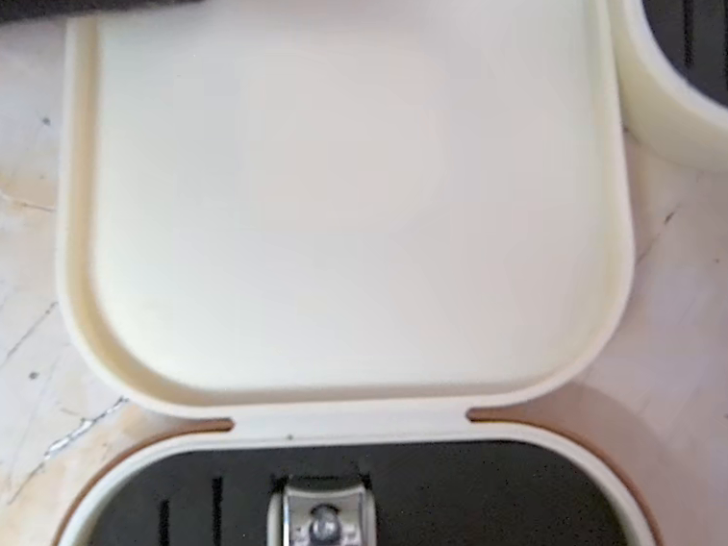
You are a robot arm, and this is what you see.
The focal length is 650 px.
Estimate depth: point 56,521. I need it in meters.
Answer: Around 0.127 meters.
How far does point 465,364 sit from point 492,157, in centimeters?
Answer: Around 4.0 centimeters.
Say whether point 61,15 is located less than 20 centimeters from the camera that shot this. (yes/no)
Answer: Yes.
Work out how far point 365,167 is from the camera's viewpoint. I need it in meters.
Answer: Around 0.132 meters.
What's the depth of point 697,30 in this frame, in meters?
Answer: Around 0.134 meters.
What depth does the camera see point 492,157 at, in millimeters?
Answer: Around 136 millimeters.
